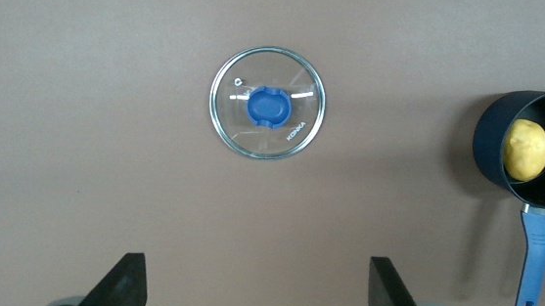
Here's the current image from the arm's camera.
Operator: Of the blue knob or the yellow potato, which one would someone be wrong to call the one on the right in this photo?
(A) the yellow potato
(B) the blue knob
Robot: (B) the blue knob
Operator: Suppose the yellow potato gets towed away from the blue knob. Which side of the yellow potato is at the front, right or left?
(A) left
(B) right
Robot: (B) right
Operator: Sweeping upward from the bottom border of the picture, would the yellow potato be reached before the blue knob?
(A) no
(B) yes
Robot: (B) yes
